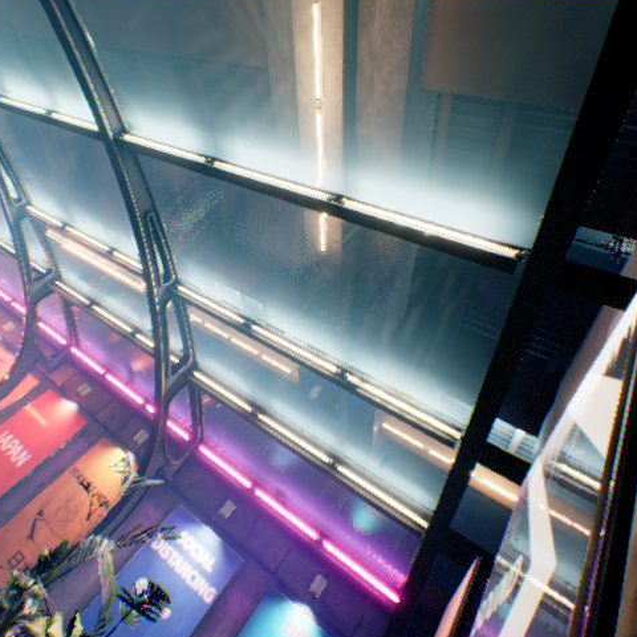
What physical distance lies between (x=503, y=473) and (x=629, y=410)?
524 centimetres

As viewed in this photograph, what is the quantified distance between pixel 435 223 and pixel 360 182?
873 centimetres

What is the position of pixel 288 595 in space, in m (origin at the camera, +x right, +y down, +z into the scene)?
(-0.82, 7.13, 11.64)

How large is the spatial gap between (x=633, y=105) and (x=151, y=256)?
34.5ft

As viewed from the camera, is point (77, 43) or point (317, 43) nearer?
point (77, 43)

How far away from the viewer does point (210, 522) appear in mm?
12932

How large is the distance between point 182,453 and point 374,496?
6632mm

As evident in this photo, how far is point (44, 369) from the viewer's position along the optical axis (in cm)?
1705

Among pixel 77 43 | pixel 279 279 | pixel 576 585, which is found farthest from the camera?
pixel 279 279

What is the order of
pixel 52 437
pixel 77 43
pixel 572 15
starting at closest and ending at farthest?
pixel 77 43 < pixel 572 15 < pixel 52 437

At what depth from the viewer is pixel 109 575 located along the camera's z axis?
21.4 feet

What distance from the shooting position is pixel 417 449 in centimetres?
2132

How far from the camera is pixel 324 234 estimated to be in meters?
13.8

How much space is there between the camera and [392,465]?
3596 cm

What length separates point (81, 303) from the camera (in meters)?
13.9

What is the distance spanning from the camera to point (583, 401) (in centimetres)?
297

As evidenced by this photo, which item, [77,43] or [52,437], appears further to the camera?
[52,437]

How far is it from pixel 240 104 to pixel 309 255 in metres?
7.35

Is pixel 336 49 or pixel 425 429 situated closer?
pixel 425 429

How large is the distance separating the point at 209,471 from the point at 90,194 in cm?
2099

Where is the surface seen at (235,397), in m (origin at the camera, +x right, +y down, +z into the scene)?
(-2.17, 1.99, 11.06)

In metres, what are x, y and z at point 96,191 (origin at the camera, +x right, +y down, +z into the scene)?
(-14.52, -8.31, 26.40)

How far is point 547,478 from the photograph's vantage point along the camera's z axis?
308cm
